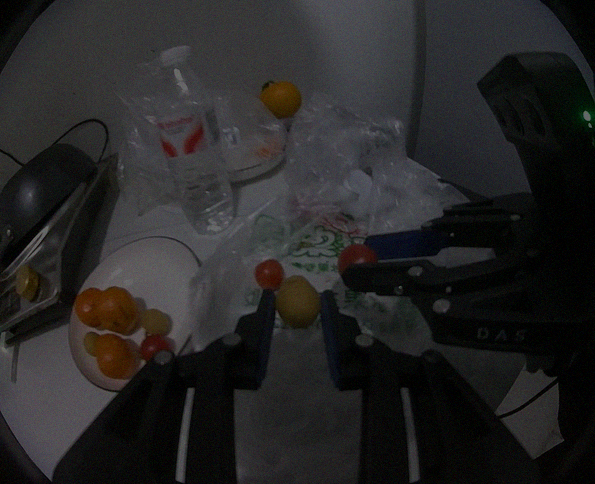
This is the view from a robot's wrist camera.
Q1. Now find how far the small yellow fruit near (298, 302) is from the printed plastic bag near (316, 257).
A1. approx. 13.1 centimetres

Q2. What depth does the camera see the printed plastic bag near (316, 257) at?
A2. approx. 24.0 centimetres

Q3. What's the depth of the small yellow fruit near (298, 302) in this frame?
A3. approx. 11.1 centimetres

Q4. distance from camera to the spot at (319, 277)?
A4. approx. 22.1 centimetres

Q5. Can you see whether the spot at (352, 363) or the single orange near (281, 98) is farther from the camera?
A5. the single orange near (281, 98)

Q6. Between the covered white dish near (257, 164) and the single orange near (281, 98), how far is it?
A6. approx. 21.1 centimetres

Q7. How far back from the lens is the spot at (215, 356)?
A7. approx. 6.7 centimetres

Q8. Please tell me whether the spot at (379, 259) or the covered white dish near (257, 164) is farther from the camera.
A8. the covered white dish near (257, 164)

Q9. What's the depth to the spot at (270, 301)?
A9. approx. 11.1 centimetres

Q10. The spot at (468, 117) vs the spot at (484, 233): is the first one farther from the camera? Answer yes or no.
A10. yes

